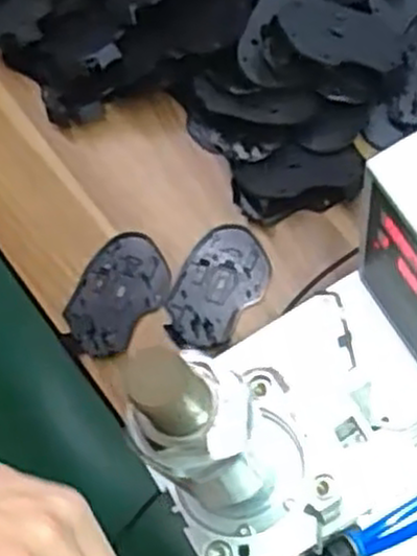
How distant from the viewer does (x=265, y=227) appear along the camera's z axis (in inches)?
28.42

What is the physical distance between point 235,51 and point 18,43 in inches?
8.15

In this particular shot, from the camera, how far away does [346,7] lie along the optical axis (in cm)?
74.6

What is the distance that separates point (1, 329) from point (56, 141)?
18.3 cm

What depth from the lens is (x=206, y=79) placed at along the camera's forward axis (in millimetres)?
730

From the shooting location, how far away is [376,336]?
644mm

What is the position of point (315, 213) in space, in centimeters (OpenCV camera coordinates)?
(9.7, -5.7, 71.6)

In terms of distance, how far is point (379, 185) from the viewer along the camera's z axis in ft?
1.631

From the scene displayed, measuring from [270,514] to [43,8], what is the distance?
0.625 meters

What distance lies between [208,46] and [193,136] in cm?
7.9

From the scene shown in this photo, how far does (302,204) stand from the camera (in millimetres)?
713

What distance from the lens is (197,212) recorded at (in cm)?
72.9

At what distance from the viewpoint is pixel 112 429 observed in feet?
2.390

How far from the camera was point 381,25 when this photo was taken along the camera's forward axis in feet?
2.444

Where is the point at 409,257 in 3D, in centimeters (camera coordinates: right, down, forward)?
(13.4, -1.4, 51.9)

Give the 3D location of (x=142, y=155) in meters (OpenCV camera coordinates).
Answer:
(-0.058, -0.111, 0.766)
